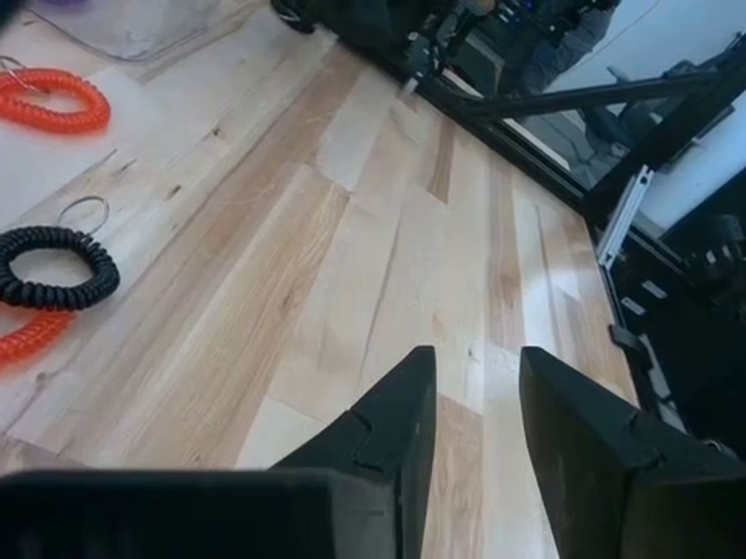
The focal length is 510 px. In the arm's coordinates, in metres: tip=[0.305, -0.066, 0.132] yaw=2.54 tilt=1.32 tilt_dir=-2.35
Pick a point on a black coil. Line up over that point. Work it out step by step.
Black coil: pixel (22, 294)
Going straight down, the gripper lands: below the image
Error right in the image ≈ -0.119 m
Error up in the image ≈ 0.069 m
Image right, in the arm's axes = (cos(yaw), sin(yaw)) = (cos(2.54), sin(2.54)) = (-0.824, 0.566)
Image up, in the arm's axes = (-sin(yaw), cos(yaw)) = (-0.566, -0.824)
Move = error right × image right + error up × image up = -0.119 × (-0.824, 0.566) + 0.069 × (-0.566, -0.824) = (0.059, -0.124) m
Target = tip + move = (0.305, -0.066) + (0.059, -0.124) = (0.364, -0.190) m
Length of the move = √(0.059² + (-0.124)²) = 0.137 m
Lined up before the move (within 0.02 m)? 0.137 ≥ 0.02, so no
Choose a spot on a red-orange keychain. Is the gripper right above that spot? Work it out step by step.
Red-orange keychain: pixel (19, 79)
Going straight down, the gripper lands: below the image
Error right in the image ≈ -0.197 m
Error up in the image ≈ 0.198 m
Image right, in the arm's axes = (cos(yaw), sin(yaw)) = (cos(2.54), sin(2.54)) = (-0.824, 0.566)
Image up, in the arm's axes = (-sin(yaw), cos(yaw)) = (-0.566, -0.824)
Move = error right × image right + error up × image up = -0.197 × (-0.824, 0.566) + 0.198 × (-0.566, -0.824) = (0.050, -0.275) m
Target = tip + move = (0.305, -0.066) + (0.050, -0.275) = (0.355, -0.341) m
Length of the move = √(0.050² + (-0.275)²) = 0.280 m
Lined up (within 0.02 m)? 0.280 ≥ 0.02, so no
